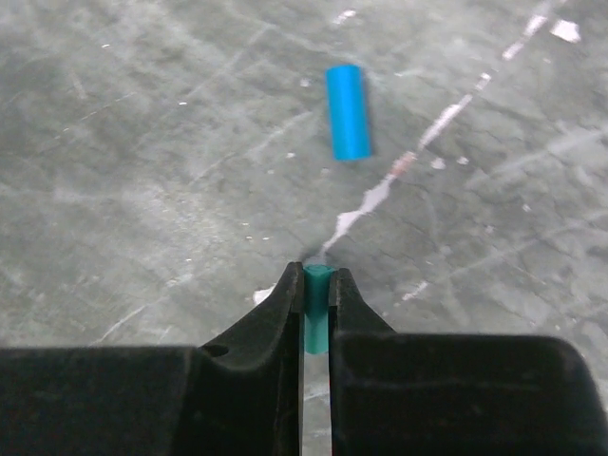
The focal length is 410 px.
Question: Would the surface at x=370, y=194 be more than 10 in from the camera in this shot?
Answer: nope

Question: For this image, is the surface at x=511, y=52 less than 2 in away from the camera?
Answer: nope

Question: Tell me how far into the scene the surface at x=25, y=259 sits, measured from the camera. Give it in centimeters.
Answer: 16.7 cm

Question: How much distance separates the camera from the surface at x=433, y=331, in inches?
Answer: 6.1 in

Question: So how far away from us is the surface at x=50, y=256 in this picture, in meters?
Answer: 0.165 m

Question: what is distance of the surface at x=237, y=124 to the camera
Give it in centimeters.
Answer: 14.7 cm

